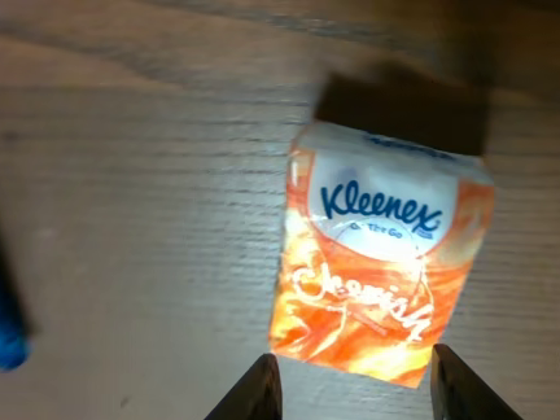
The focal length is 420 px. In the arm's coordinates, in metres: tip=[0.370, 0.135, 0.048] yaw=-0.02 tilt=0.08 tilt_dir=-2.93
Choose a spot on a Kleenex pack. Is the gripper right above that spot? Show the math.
Kleenex pack: pixel (380, 253)
Spot straight below the gripper: (352, 314)
Offset right in the picture ≈ 0.007 m
Offset up in the picture ≈ 0.020 m
Picture right, in the arm's axes = (cos(yaw), sin(yaw)) = (cos(-0.02), sin(-0.02)) = (1.000, -0.020)
Picture up, in the arm's axes = (-sin(yaw), cos(yaw)) = (0.020, 1.000)
Move = offset right * picture right + offset up * picture up = 0.007 * (1.000, -0.020) + 0.020 * (0.020, 1.000) = (0.007, 0.020) m
Target = tip + move = (0.370, 0.135) + (0.007, 0.020) = (0.377, 0.155) m
Distance to move = sqrt(0.007^2 + 0.020^2) = 0.021 m
Lined up (within 0.02 m)? 0.021 >= 0.02, so no
